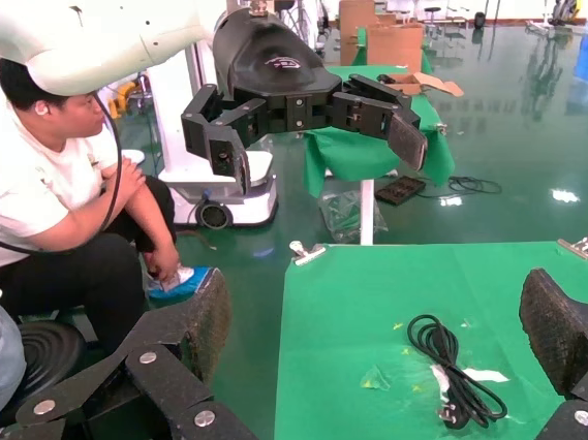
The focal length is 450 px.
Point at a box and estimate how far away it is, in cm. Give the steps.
Location: (394, 40)
Edge pixels: (368, 48), (421, 48)
Size in the image = 421 - 368 = 53 px
Real size ≈ 31.0 cm
Distance from the camera = focal length · real size / size in the image = 450 · 31.0 / 53 = 263.2 cm
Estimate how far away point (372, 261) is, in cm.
87.5
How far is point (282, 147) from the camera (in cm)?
341.1
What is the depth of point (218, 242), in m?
2.339
